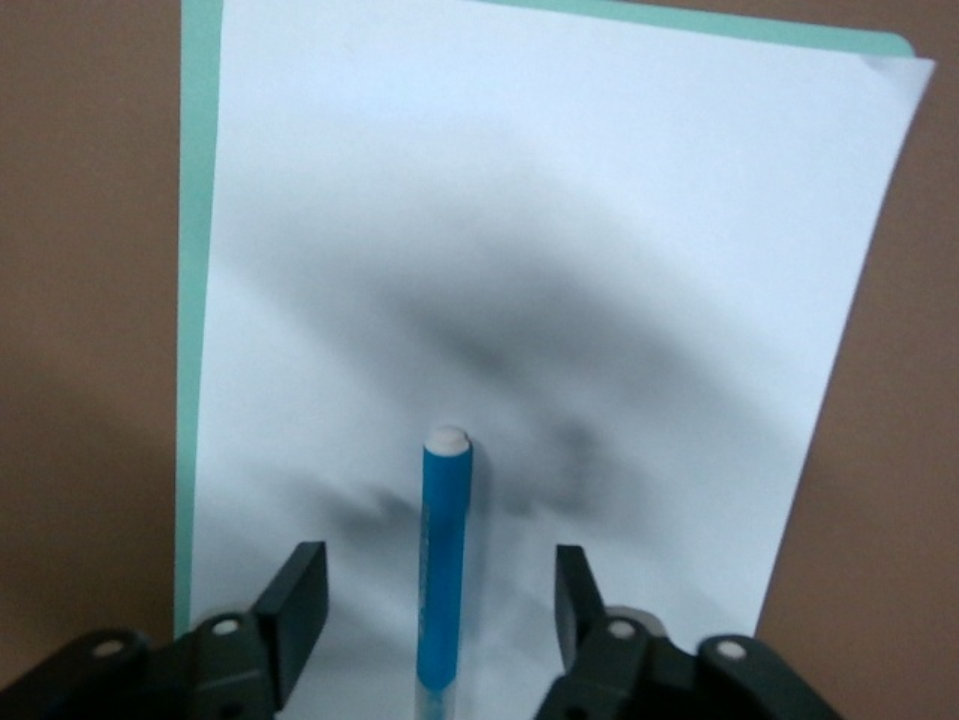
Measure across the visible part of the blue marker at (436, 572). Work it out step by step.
Actual size ≈ 1.6 cm
Endpoints: (419, 572), (464, 574)
Size in pixels = √((464 − 419)² + (574 − 572)²) = 45 px
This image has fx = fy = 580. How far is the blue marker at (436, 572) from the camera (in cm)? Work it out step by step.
Distance from the camera = focal length × actual size ÷ size in pixels = 580 × 1.6 ÷ 45 = 20.6 cm
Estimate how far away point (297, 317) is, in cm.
20.0
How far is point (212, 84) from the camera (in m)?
0.186
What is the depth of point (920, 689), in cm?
20.9
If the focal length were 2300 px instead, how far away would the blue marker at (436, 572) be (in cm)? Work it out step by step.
Distance from the camera = focal length × actual size ÷ size in pixels = 2300 × 1.6 ÷ 45 = 81.8 cm
